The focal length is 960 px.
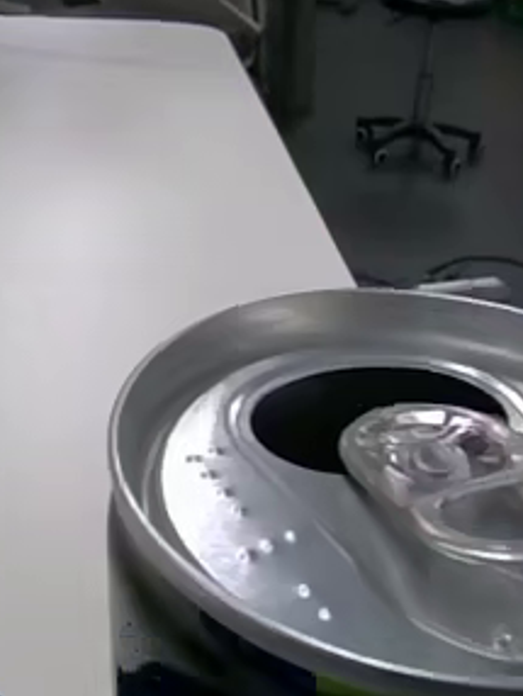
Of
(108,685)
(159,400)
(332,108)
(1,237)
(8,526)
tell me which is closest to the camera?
(159,400)

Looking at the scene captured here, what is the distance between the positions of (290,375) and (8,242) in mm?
294

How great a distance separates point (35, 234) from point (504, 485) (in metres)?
0.317

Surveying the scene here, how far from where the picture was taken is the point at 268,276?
346 millimetres

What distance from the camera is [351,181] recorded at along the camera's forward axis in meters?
2.943

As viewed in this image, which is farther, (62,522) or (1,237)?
(1,237)

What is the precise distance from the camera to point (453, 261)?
8.142ft

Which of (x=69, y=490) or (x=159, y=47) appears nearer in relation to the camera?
(x=69, y=490)

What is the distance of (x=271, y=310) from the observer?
9.3 cm

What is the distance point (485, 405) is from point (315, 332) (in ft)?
0.058

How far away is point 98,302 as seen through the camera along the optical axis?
321 millimetres

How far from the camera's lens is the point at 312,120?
3.452 metres

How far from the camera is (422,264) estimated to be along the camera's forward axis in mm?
2458

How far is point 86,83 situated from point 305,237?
0.240m

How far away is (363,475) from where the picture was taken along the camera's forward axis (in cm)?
7.4

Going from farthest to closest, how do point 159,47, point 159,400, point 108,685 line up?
point 159,47 → point 108,685 → point 159,400

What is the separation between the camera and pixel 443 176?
303.1 centimetres

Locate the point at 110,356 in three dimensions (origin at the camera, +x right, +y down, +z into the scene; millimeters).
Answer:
(-45, 3, 290)

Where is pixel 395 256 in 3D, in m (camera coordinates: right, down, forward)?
(0.343, -0.228, 2.480)

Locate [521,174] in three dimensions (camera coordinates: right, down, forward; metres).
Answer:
(0.826, -0.545, 3.089)

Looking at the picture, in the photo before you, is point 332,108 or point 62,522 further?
point 332,108

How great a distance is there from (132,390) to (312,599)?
0.082 ft

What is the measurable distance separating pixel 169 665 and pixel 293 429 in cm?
2.6
